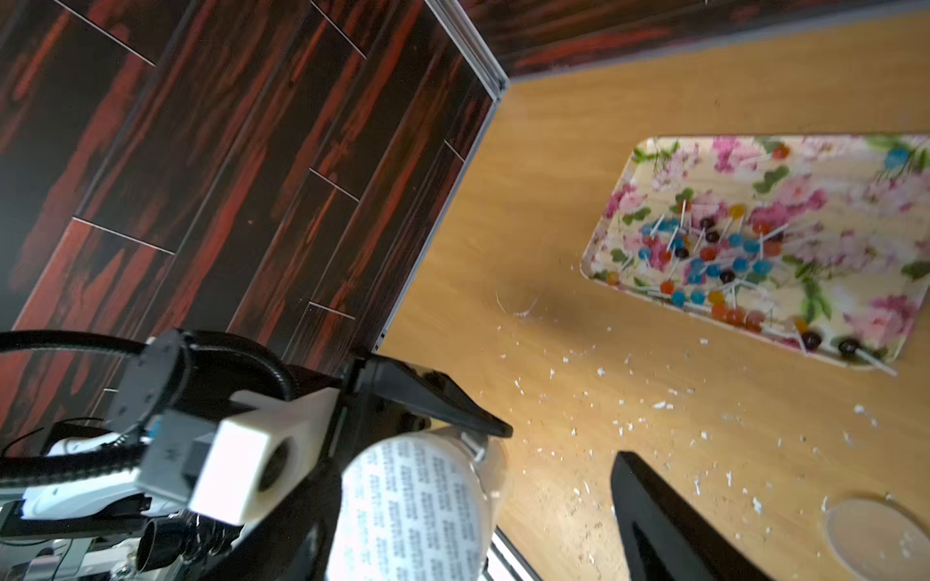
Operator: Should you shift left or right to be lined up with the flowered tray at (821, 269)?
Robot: Right, as far as I can tell.
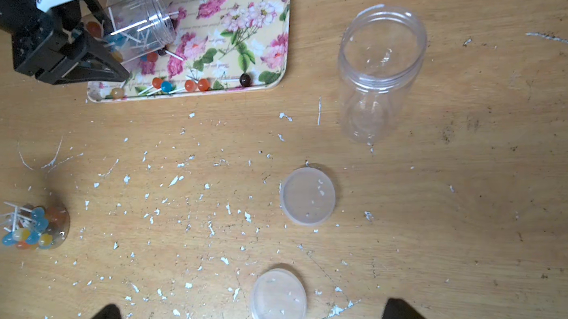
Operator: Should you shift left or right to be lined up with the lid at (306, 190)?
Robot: Right, as far as I can tell.
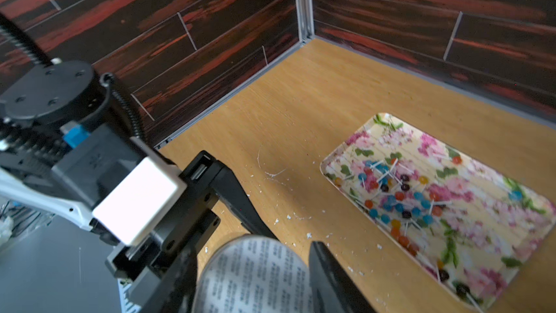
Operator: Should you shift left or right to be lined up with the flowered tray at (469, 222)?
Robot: Right, as far as I can tell.
